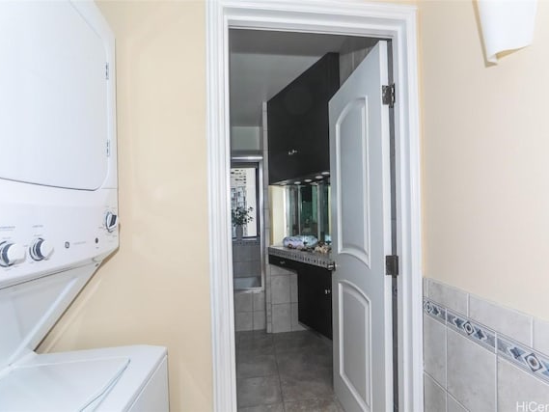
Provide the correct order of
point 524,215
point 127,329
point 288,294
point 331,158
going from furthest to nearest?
point 288,294 > point 331,158 > point 127,329 > point 524,215

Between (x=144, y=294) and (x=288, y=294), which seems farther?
(x=288, y=294)

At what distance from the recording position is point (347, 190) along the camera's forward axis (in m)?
1.72

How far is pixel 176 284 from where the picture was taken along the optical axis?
1.14 metres

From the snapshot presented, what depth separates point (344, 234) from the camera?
1783mm

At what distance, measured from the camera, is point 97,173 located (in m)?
0.93

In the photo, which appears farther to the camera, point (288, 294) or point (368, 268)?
point (288, 294)

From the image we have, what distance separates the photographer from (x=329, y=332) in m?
2.63

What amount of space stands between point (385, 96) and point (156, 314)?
4.09 ft

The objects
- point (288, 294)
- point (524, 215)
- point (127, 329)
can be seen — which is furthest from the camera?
point (288, 294)

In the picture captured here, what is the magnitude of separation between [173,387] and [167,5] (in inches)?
54.4

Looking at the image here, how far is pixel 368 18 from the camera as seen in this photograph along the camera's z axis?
3.92 ft

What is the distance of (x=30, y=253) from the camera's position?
0.62 m

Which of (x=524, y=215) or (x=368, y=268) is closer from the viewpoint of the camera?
(x=524, y=215)

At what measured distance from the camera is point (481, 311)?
2.95 ft

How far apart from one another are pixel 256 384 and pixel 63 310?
5.43ft

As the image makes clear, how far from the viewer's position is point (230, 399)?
3.74 ft

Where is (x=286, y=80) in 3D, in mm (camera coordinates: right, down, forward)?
(107, -1121, 2773)

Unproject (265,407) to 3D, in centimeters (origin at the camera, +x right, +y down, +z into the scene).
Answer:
(-5, 128, 198)

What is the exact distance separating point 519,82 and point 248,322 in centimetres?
310

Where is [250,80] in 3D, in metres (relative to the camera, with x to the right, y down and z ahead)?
(-0.21, -1.11, 2.75)

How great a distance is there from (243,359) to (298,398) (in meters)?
0.71

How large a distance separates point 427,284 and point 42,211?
121 cm
